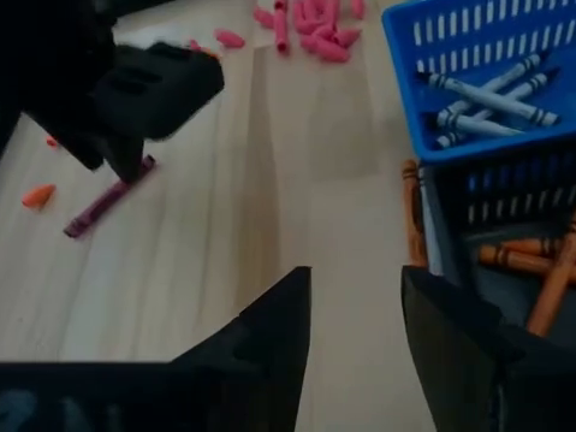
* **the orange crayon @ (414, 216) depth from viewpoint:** 21.2 centimeters
